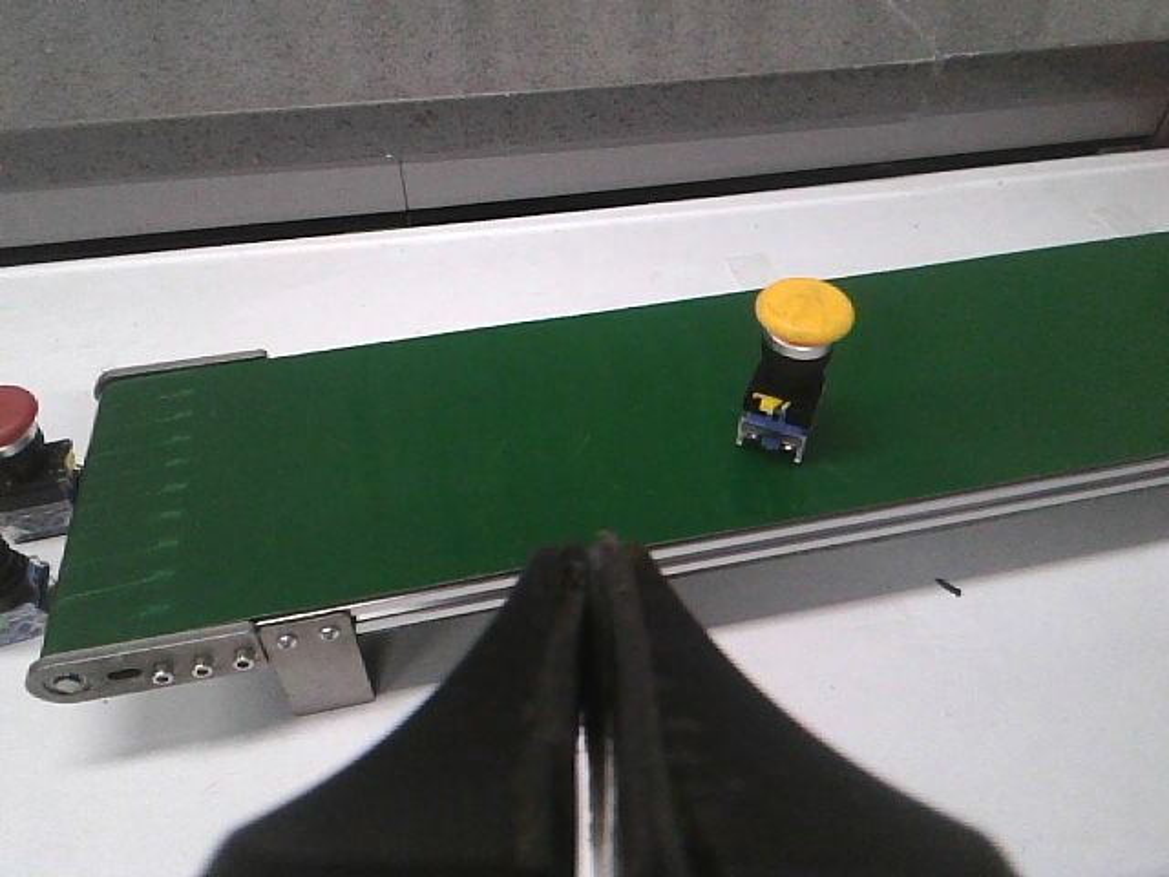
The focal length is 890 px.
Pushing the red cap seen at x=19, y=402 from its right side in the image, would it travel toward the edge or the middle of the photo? The edge
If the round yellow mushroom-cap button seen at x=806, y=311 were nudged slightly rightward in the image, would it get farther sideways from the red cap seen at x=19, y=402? Yes
